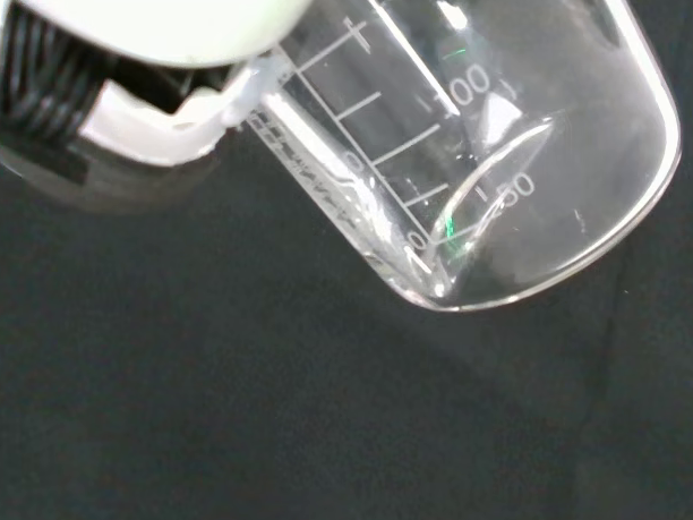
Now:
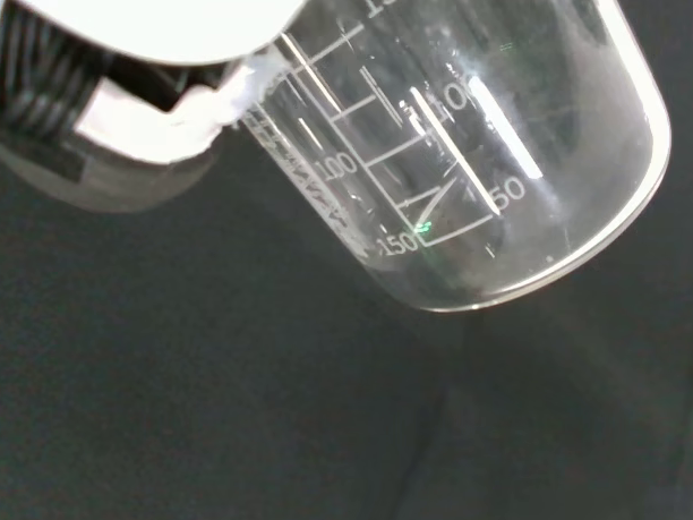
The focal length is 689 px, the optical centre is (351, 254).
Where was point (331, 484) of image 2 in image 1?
out of view
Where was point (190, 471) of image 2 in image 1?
out of view
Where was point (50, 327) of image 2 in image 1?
[129, 406]
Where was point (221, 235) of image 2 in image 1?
[298, 297]
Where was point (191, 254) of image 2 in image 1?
[269, 319]
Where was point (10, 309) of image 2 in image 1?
[88, 389]
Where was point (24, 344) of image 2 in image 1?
[103, 425]
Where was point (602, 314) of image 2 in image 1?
out of view
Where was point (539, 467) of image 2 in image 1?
out of view
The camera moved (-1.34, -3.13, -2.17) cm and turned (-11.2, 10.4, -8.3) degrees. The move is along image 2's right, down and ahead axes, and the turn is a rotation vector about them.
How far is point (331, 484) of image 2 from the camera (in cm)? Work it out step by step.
In image 1: out of view, so can't triangulate
Depth ≈ 29.4 cm
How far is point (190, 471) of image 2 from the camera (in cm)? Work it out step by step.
In image 1: out of view, so can't triangulate
Depth ≈ 25.7 cm
